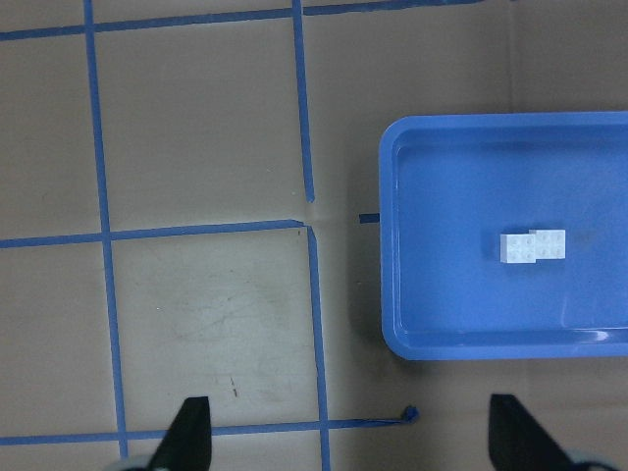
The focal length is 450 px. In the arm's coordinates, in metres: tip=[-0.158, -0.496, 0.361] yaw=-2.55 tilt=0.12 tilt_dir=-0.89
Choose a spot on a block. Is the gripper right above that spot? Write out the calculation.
Block: at (517, 245)
Going straight down, the gripper lands at: (333, 287)
Gap right in the picture ≈ 0.204 m
Gap up in the picture ≈ 0.045 m
Picture right, in the arm's axes = (cos(yaw), sin(yaw)) = (cos(-2.55), sin(-2.55)) = (-0.830, -0.558)
Picture up, in the arm's axes = (-sin(yaw), cos(yaw)) = (0.558, -0.830)
Move = gap right × picture right + gap up × picture up = 0.204 × (-0.830, -0.558) + 0.045 × (0.558, -0.830) = (-0.144, -0.151) m
Goal = tip + move = (-0.158, -0.496) + (-0.144, -0.151) = (-0.302, -0.647) m
Distance to move = √((-0.144)² + (-0.151)²) = 0.209 m
Lined up (within 0.02 m)? 0.209 ≥ 0.02, so no
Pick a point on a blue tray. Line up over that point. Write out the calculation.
Blue tray: at (465, 181)
Going straight down, the gripper lands at: (333, 287)
Gap right in the picture ≈ 0.153 m
Gap up in the picture ≈ 0.120 m
Picture right, in the arm's axes = (cos(yaw), sin(yaw)) = (cos(-2.55), sin(-2.55)) = (-0.830, -0.558)
Picture up, in the arm's axes = (-sin(yaw), cos(yaw)) = (0.558, -0.830)
Move = gap right × picture right + gap up × picture up = 0.153 × (-0.830, -0.558) + 0.120 × (0.558, -0.830) = (-0.060, -0.185) m
Goal = tip + move = (-0.158, -0.496) + (-0.060, -0.185) = (-0.218, -0.681) m
Distance to move = √((-0.060)² + (-0.185)²) = 0.194 m
Lined up to begin with (within 0.02 m)? 0.194 ≥ 0.02, so no
